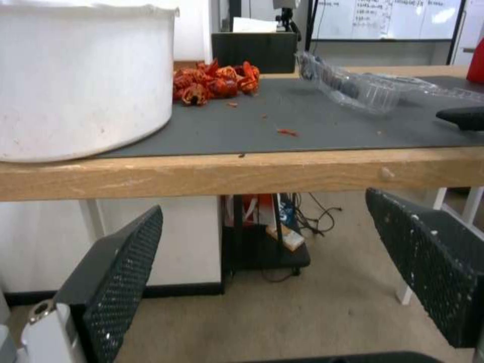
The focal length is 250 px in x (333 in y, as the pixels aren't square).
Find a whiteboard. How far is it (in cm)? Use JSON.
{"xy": [342, 19], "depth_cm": 239.7}
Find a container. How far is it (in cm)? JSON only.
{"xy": [86, 66], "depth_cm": 18.3}
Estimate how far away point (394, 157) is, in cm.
21.0
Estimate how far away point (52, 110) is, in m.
0.184
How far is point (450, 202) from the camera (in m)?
1.732
